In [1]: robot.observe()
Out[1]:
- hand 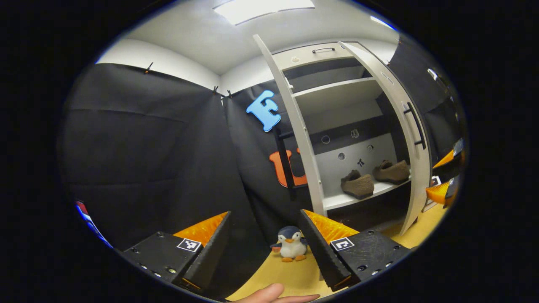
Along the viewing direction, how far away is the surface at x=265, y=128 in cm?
The depth is 98.4 cm.
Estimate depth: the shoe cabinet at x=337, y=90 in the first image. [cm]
Maybe 42.4 cm.
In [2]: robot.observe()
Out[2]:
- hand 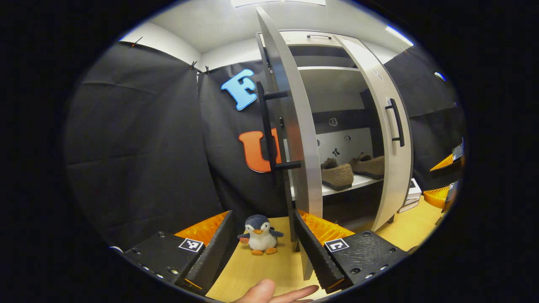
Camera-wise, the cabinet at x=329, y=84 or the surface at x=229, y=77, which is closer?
The cabinet at x=329, y=84.
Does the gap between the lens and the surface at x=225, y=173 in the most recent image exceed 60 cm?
Yes
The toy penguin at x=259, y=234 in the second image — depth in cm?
That's 46.3 cm.
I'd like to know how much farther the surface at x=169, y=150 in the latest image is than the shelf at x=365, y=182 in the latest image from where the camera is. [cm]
Around 18.3 cm deeper.
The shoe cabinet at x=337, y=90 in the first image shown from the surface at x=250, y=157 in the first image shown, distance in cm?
About 73.9 cm, straight-line.
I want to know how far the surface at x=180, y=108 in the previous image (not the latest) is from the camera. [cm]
Looks like 61.3 cm.
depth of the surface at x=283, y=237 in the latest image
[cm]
57.8 cm or so.
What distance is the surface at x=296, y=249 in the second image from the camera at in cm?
Approximately 43.7 cm.
